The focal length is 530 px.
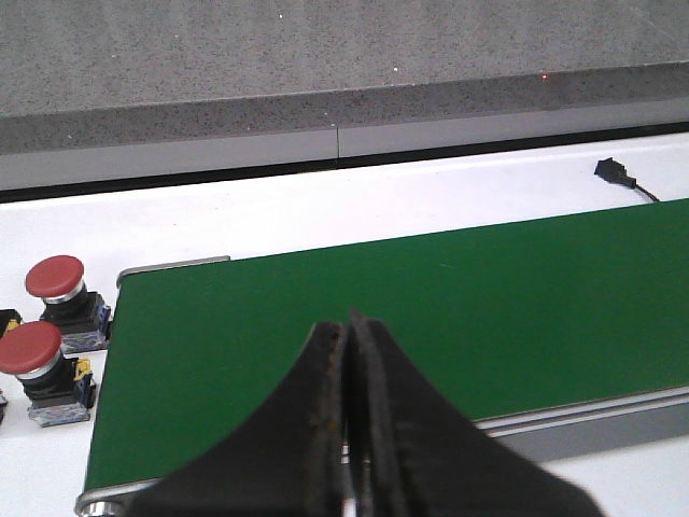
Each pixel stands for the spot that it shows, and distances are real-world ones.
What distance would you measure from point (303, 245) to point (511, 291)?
0.20m

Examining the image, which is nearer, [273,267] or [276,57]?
[273,267]

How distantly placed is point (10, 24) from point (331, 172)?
0.43m

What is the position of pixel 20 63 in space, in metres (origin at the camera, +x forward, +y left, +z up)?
(0.557, 0.340, 0.180)

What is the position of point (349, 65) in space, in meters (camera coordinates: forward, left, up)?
(0.544, -0.004, 0.174)

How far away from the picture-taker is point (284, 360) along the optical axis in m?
0.32

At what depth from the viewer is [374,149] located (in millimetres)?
573

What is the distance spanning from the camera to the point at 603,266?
1.218ft

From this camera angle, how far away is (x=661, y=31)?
59.2cm

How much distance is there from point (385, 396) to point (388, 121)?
480 millimetres

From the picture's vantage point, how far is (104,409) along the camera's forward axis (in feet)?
0.99

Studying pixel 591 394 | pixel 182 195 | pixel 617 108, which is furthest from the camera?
pixel 617 108

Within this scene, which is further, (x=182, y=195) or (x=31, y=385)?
(x=182, y=195)

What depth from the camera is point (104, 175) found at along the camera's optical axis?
0.55 meters

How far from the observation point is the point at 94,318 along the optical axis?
1.287 ft

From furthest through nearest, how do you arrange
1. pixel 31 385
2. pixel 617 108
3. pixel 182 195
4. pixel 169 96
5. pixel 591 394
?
pixel 617 108 > pixel 182 195 > pixel 169 96 > pixel 31 385 > pixel 591 394

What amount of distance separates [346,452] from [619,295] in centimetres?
30.2

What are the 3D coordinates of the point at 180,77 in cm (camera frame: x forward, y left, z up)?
(52.9, 16.5, 15.7)

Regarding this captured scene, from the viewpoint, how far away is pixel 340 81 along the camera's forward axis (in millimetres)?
519

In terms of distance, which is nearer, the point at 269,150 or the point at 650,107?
the point at 269,150

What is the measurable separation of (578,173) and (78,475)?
20.33 inches

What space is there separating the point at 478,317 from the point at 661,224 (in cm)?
17.3

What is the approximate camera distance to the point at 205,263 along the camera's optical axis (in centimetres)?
38.0
